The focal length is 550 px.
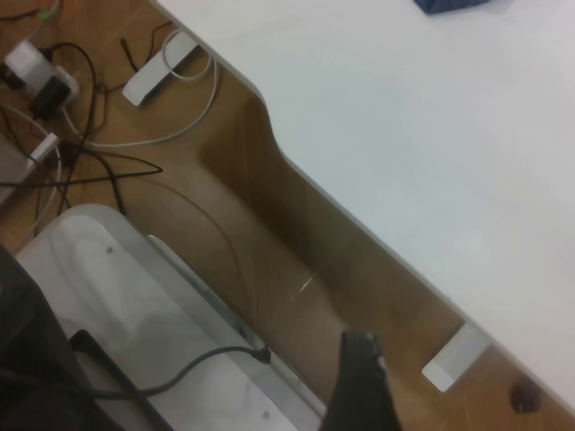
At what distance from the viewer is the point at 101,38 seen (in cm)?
164.9

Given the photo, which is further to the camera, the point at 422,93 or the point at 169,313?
the point at 169,313

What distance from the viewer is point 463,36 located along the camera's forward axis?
1.328 feet

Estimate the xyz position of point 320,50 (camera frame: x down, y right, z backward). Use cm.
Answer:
(-12.9, 2.9, -41.7)

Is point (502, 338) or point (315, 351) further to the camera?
point (315, 351)

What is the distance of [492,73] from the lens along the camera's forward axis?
395mm

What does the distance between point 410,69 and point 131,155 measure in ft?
4.17

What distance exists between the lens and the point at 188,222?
1492 millimetres

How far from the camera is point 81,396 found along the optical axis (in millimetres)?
352

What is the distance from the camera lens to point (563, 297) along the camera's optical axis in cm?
35.6

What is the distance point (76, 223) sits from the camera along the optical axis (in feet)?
2.61

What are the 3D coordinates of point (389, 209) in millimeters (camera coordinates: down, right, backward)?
(-8, 75, -383)

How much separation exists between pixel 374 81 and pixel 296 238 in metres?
1.04

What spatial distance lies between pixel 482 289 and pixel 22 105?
5.225 feet

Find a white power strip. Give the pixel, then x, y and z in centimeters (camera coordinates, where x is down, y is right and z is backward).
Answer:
(163, 66), at (-44.3, -34.4, -158.1)

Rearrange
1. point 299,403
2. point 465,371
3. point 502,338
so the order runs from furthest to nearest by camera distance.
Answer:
point 465,371 → point 299,403 → point 502,338

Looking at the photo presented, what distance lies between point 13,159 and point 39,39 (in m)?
0.40

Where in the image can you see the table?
(431, 135)

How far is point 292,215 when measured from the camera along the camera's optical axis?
145.3 centimetres
